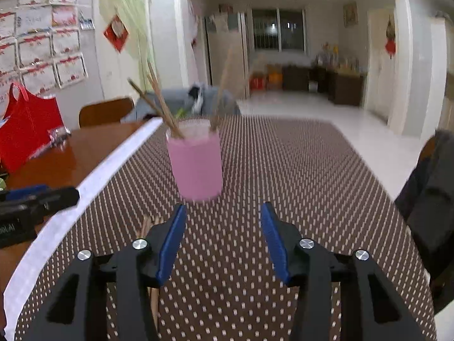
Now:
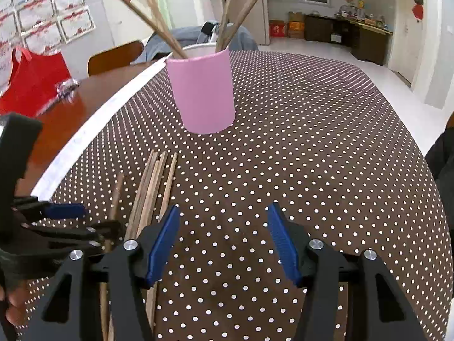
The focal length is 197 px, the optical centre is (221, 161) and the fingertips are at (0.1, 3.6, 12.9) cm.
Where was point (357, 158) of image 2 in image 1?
[333, 214]
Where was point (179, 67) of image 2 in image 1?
[180, 148]
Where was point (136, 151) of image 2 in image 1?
[136, 215]
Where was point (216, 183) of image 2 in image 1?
[211, 242]
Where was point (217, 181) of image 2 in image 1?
[211, 240]
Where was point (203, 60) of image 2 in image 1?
[198, 145]
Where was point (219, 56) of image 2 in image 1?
[212, 141]
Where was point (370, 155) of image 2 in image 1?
[345, 210]
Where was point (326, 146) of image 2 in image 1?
[306, 207]
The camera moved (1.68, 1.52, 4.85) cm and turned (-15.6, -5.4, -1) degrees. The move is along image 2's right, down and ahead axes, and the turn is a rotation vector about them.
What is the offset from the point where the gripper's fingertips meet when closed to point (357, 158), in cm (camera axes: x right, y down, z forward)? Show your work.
Match in image 1: (333, 214)
Lens distortion: too large to triangulate
Estimated depth ≈ 22.4 cm
Right of the camera ≈ 18.7 cm
Down from the camera ≈ -0.3 cm
From the fingertips = (right, down, depth) − fingertips = (18.7, -0.3, 22.4) − (0.1, 3.6, 12.9) = (18.6, -3.9, 9.5) cm
Is that point where the fingertips would close? no
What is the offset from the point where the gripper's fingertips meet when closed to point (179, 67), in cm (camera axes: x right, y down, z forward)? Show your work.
Match in image 1: (180, 148)
Lens distortion: too large to triangulate
Estimated depth ≈ 20.6 cm
Right of the camera ≈ -4.8 cm
Down from the camera ≈ -10.8 cm
From the fingertips = (right, down, depth) − fingertips = (-4.8, -10.8, 20.6) − (0.1, 3.6, 12.9) = (-4.9, -14.4, 7.7) cm
Is that point where the fingertips would close? no
